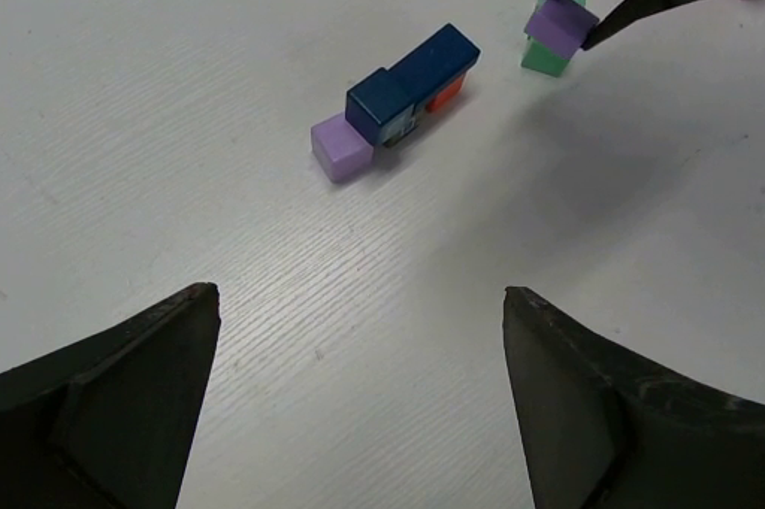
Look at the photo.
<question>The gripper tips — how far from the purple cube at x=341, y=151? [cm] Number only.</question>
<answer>22.0</answer>
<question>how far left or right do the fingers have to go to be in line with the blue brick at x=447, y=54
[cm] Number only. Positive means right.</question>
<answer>4.7</answer>
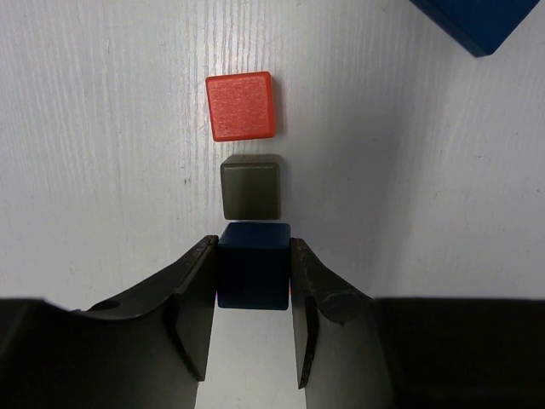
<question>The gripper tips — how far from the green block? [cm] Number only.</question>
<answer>3.5</answer>
